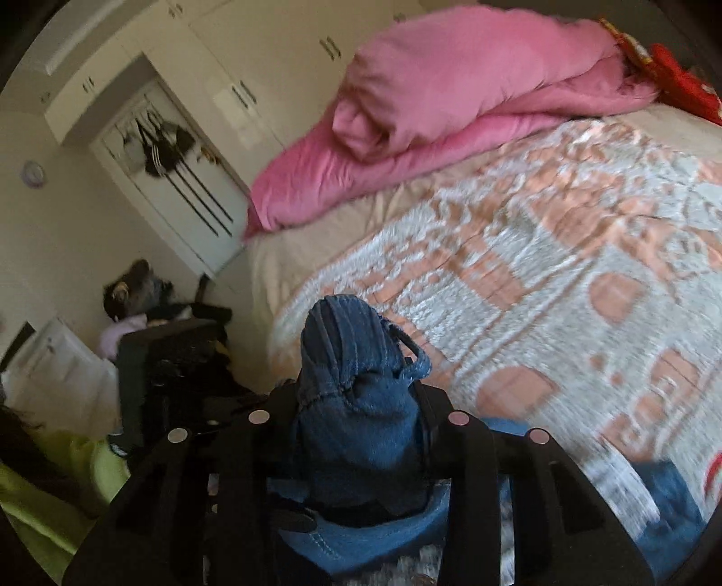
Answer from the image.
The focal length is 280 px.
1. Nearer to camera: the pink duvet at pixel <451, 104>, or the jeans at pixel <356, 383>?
The jeans is closer.
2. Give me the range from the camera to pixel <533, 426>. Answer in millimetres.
About 144 millimetres.
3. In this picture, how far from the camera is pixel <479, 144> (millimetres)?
Around 437 millimetres.
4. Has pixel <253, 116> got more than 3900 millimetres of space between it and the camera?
No
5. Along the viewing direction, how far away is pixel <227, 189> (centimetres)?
The camera is 230.8 centimetres from pixel <227, 189>.
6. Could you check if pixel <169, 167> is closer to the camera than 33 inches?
No
